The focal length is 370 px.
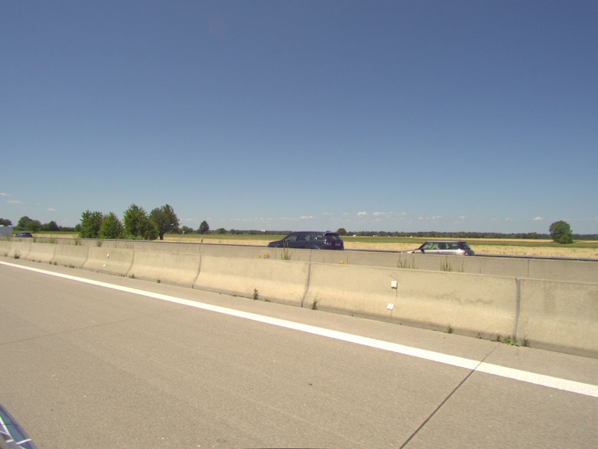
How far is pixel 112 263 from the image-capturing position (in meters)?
12.3

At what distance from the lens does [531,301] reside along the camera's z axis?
16.2 ft

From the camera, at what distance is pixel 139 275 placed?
1086cm

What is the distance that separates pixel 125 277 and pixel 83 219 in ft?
224

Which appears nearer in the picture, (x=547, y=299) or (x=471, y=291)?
(x=547, y=299)

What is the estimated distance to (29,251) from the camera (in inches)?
717

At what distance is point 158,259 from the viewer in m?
10.6

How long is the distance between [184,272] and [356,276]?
5.15m

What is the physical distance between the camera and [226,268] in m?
8.71

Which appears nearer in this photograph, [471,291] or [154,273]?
[471,291]

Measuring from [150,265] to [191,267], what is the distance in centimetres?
205

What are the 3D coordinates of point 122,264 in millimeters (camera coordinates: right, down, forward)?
(-5748, 1253, 11951)

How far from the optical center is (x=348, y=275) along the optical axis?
6.66 metres

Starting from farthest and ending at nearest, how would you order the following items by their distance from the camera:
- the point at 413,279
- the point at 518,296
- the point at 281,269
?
the point at 281,269 → the point at 413,279 → the point at 518,296

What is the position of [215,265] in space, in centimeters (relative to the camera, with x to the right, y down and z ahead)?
(-203, 96, 898)

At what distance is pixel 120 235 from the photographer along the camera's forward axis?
192 feet

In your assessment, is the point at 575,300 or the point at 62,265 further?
the point at 62,265

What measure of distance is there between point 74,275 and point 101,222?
212ft

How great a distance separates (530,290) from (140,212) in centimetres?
6182

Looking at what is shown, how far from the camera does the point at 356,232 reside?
1749 centimetres

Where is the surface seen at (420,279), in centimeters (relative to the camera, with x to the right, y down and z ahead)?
(188, 83, 583)

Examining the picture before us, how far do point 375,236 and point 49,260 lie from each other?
1430cm

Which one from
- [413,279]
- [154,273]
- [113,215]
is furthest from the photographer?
[113,215]
